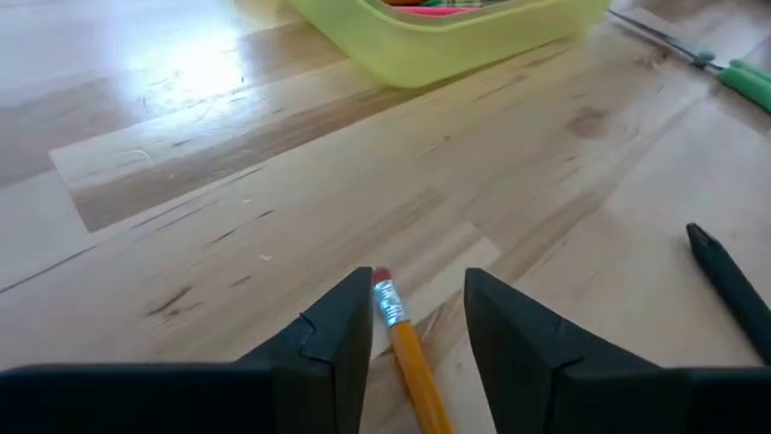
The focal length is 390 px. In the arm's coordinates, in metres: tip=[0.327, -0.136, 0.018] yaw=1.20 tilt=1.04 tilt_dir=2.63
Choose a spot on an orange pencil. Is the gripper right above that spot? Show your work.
Orange pencil: pixel (407, 351)
Going straight down, the gripper lands at: (404, 320)
Error right in the picture ~ 0.001 m
Error up in the picture ~ -0.010 m
Picture right, in the arm's axes = (cos(yaw), sin(yaw)) = (cos(1.20), sin(1.20)) = (0.362, 0.932)
Picture up, in the arm's axes = (-sin(yaw), cos(yaw)) = (-0.932, 0.362)
Move = error right * picture right + error up * picture up = 0.001 * (0.362, 0.932) + (-0.010) * (-0.932, 0.362) = (0.010, -0.003) m
Goal = tip + move = (0.327, -0.136) + (0.010, -0.003) = (0.337, -0.139) m
Length of the move = sqrt(0.010**2 + (-0.003)**2) = 0.010 m
Lined up (within 0.02 m)? 0.010 < 0.02, so yes
